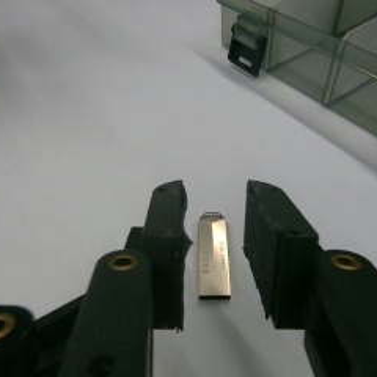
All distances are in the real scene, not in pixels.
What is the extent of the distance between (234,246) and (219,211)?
0.02 metres

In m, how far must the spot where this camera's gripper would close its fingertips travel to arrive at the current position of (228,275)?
0.04

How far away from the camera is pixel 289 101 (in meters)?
0.20

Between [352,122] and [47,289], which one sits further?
[352,122]

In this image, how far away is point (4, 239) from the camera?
0.15 meters

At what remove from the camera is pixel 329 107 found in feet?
0.64

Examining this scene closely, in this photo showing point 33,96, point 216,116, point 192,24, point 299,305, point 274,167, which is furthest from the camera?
point 192,24

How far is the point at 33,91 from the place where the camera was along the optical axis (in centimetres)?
22.8

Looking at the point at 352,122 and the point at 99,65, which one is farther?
the point at 99,65

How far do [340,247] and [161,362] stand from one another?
0.08 metres

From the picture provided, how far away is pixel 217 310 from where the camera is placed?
127mm

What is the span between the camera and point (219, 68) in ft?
0.76

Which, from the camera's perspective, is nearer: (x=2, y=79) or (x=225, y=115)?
(x=225, y=115)

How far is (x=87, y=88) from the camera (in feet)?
0.74

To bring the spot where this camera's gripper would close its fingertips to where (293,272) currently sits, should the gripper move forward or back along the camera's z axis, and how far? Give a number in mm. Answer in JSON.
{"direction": "back", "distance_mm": 42}

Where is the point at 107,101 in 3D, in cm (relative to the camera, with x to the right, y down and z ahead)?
(-5.1, -5.5, 21.5)

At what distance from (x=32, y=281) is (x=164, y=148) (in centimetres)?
9.1

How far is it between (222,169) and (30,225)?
0.10 meters

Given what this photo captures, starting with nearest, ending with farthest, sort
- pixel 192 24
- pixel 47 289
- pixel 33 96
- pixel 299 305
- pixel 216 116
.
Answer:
pixel 299 305
pixel 47 289
pixel 216 116
pixel 33 96
pixel 192 24

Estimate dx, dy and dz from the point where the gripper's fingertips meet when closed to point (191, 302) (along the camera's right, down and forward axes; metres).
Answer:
(-0.007, 0.037, 0.018)

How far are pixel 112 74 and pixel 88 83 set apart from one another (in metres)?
0.02

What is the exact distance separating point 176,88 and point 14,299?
150 millimetres

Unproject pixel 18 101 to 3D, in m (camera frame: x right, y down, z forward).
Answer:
(-0.112, -0.057, 0.222)

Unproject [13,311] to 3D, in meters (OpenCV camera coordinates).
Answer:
(-0.031, 0.022, 0.061)

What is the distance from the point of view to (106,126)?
0.655 feet

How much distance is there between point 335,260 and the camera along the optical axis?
7.0 cm

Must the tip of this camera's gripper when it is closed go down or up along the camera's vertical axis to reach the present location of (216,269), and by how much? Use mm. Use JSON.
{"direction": "down", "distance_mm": 26}
